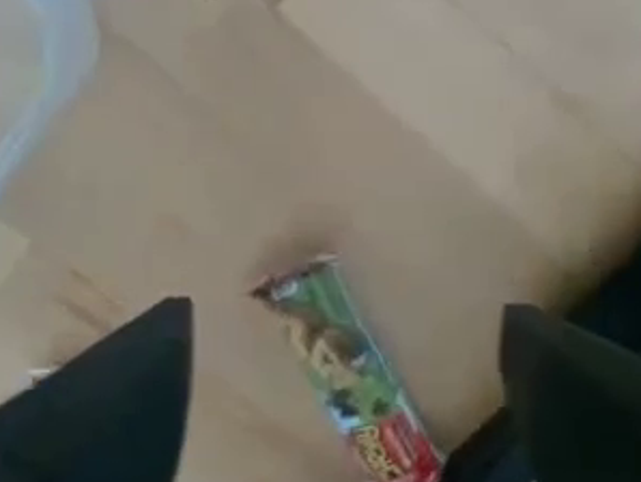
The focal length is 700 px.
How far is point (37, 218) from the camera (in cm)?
29.4
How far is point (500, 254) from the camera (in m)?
0.287
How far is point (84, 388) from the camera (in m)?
0.070
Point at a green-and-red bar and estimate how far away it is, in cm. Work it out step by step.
Pixel: (351, 375)
Edges: (320, 401), (389, 360)
Size in the image = sqrt((389 - 320)**2 + (401 - 360)**2) = 80 px
True size ~ 3.5 cm
Distance = focal length * true size / size in the image = 700 * 3.5 / 80 = 30.6 cm
